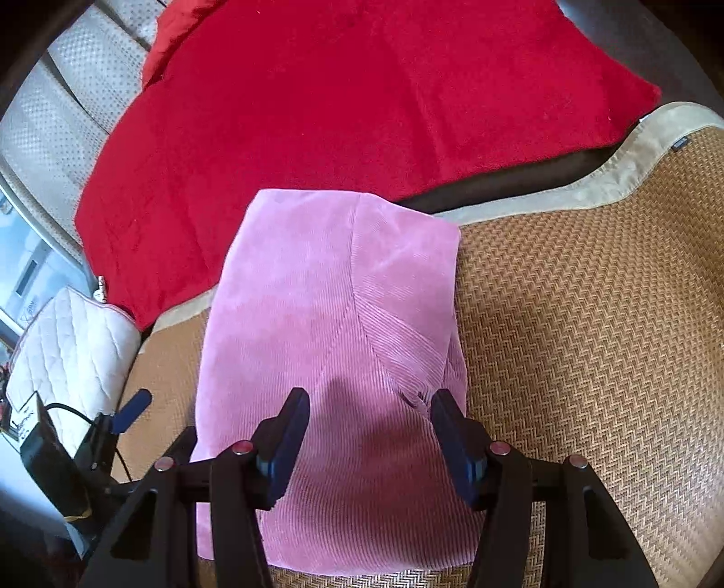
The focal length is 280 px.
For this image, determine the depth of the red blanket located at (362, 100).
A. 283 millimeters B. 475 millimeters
A
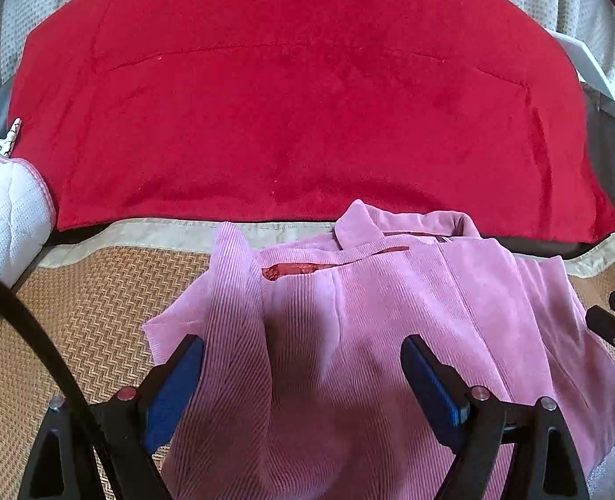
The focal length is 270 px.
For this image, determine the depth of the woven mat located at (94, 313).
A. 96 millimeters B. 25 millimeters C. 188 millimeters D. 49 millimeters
C
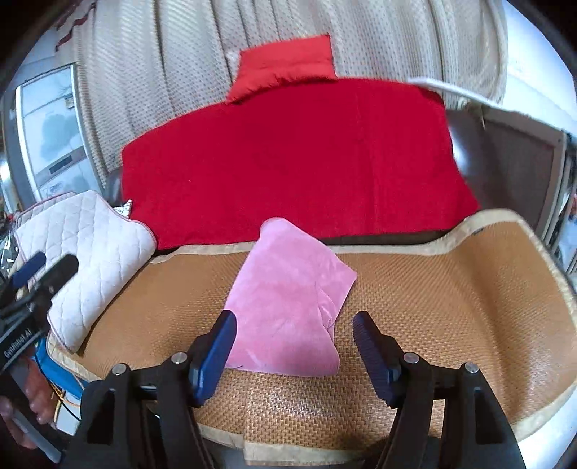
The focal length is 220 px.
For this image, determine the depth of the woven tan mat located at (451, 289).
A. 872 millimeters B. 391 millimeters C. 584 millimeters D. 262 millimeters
B
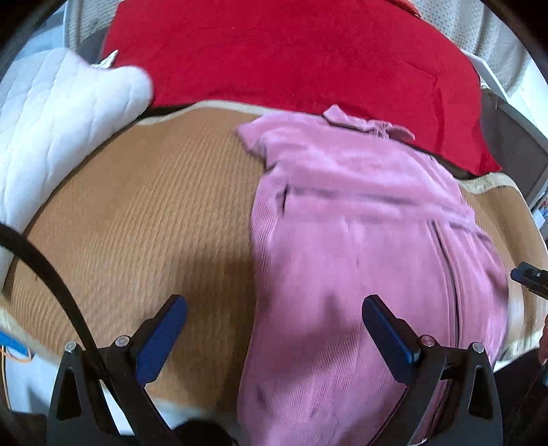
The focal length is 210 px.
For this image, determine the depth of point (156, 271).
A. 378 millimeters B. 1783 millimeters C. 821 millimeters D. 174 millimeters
D
